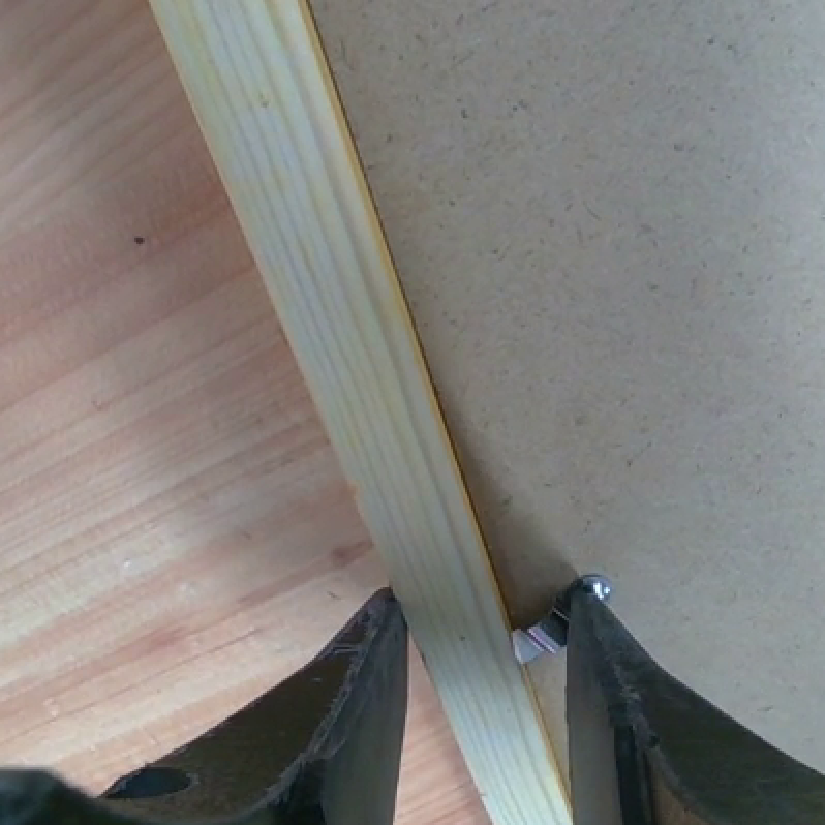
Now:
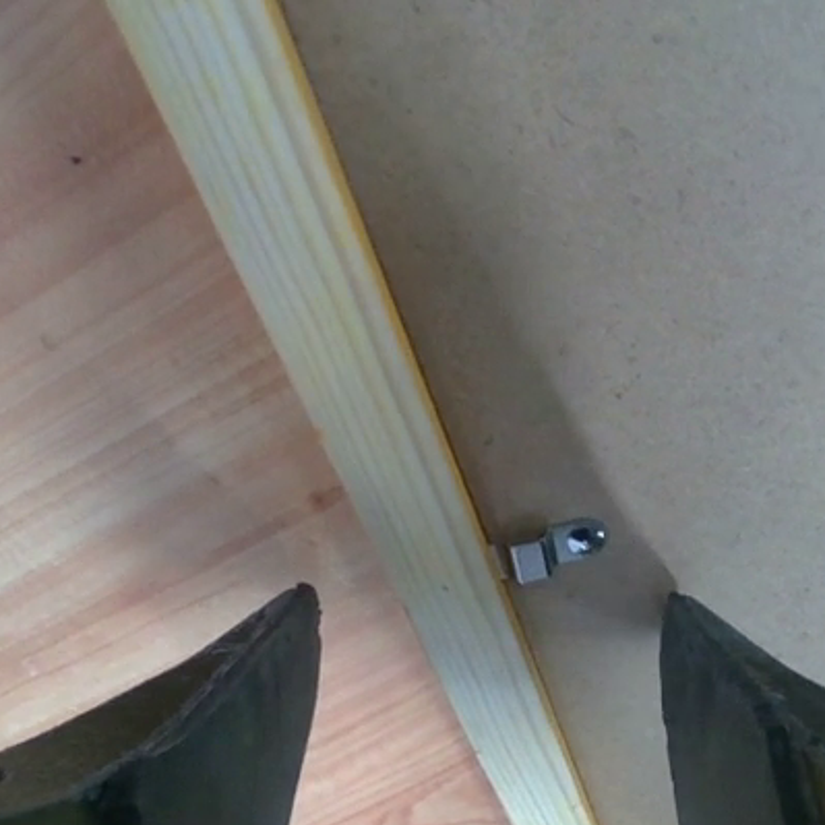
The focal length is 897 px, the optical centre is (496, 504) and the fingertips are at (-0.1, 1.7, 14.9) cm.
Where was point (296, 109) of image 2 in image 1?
[351, 196]
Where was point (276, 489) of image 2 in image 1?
[302, 543]
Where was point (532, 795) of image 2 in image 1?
out of view
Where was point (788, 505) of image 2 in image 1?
[783, 566]
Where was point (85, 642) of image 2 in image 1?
[108, 684]
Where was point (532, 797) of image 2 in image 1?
out of view
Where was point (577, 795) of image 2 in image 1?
out of view
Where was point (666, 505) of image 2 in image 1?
[669, 563]
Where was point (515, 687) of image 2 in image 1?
[521, 731]
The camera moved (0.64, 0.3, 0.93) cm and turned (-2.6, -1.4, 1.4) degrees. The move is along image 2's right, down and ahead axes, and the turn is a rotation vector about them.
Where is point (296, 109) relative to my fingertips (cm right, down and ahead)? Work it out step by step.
Match in image 1: (351, 196)
Lens distortion: small
Without the rotation = (351, 196) rotated by (2.6, 1.4, -1.4) degrees = (363, 154)
Parallax in x = 363 - 296 = 67 px
Pixels from centre = 363 - 496 = -133 px
Depth = (focal length × move right - pixels from centre × move ahead) / parallax = (897 × 0.64 - (-133) × 0.93) / 67 = (574.08 - (-123.69)) / 67 = 697.77 / 67 = 10.4 cm
Right of the camera = (x - centre x) × depth / focal length = (296 - 496) × 10.4 / 897 = -2.3 cm
Down from the camera = (y - centre y) × depth / focal length = (109 - 504) × 10.4 / 897 = -4.6 cm
Offset = (right, down, depth) - fingertips = (-2.3, -4.6, 10.4) - (-0.1, 1.7, 14.9) = (-2.2, -6.3, -4.5) cm
Would the fingertips close on that exact spot? no
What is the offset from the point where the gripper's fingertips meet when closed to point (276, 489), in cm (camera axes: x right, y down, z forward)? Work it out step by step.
Match in image 1: (302, 543)
Lens distortion: small
Without the rotation = (302, 543) rotated by (2.6, 1.4, -1.4) degrees = (326, 507)
Parallax in x = 326 - 276 = 50 px
Pixels from centre = 326 - 496 = -170 px
Depth = (focal length × move right - pixels from centre × move ahead) / parallax = (897 × 0.64 - (-170) × 0.93) / 50 = (574.08 - (-158.1)) / 50 = 732.18 / 50 = 14.6 cm
Right of the camera = (x - centre x) × depth / focal length = (276 - 496) × 14.6 / 897 = -3.6 cm
Down from the camera = (y - centre y) × depth / focal length = (489 - 504) × 14.6 / 897 = -0.2 cm
Offset = (right, down, depth) - fingertips = (-3.6, -0.2, 14.6) - (-0.1, 1.7, 14.9) = (-3.5, -1.9, -0.3) cm
Would the fingertips close on that exact spot? maybe
